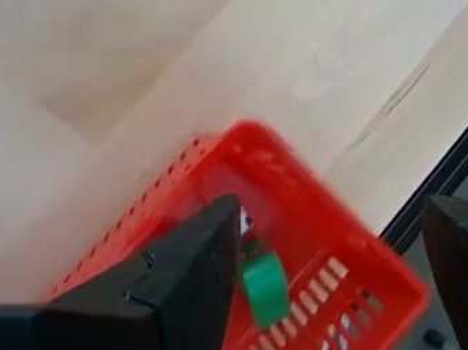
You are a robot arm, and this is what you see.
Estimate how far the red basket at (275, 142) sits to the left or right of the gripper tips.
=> left: 1.5 cm
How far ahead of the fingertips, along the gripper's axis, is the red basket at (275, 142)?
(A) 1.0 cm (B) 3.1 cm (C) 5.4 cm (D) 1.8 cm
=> B
